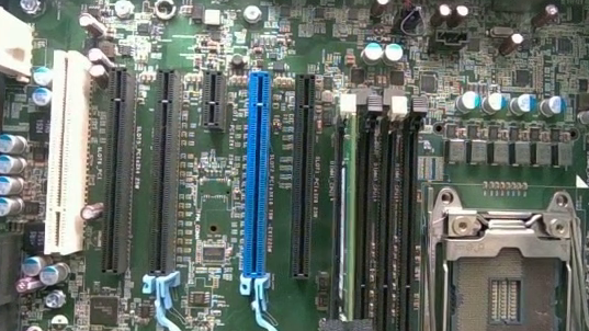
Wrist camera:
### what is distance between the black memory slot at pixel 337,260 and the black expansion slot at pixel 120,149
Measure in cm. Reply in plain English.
Estimated: 10.7 centimeters.

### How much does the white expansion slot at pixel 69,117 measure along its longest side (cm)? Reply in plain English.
It comes to about 8.5 centimeters.

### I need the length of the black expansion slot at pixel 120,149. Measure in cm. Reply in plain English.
That's around 8.8 centimeters.

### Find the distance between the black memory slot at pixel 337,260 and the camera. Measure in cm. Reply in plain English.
Depth: 19.6 centimeters.

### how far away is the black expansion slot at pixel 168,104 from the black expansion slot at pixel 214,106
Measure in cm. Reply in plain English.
Estimated: 2.0 centimeters.

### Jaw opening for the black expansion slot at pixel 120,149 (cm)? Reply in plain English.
I'd say 1.2 centimeters.

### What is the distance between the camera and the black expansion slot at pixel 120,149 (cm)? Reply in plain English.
The camera is 18.5 centimeters from the black expansion slot at pixel 120,149.

